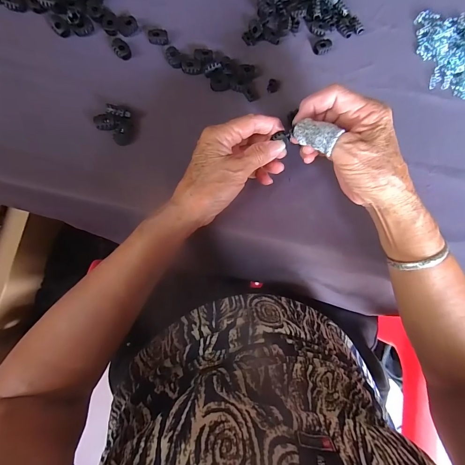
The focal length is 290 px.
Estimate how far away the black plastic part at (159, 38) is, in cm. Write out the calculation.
Edges: (147, 36), (168, 36)
Actual span ≈ 2.4 cm
Apparent span = 168 - 147 = 21 px
Depth = focal length × actual span / apparent span = 290 × 2.4 / 21 = 33.1 cm
